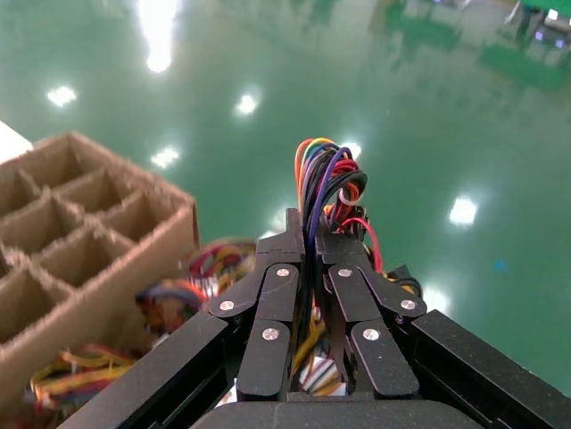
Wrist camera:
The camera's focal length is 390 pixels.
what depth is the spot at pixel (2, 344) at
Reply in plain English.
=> The spot at pixel (2, 344) appears at a camera distance of 1.5 ft.
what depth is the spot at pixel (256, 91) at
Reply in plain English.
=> The spot at pixel (256, 91) appears at a camera distance of 4.6 ft.
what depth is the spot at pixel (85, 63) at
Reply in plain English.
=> The spot at pixel (85, 63) appears at a camera distance of 4.3 ft.
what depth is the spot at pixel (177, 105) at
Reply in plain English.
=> The spot at pixel (177, 105) appears at a camera distance of 4.1 ft.
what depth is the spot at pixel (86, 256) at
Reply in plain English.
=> The spot at pixel (86, 256) appears at a camera distance of 1.7 ft.
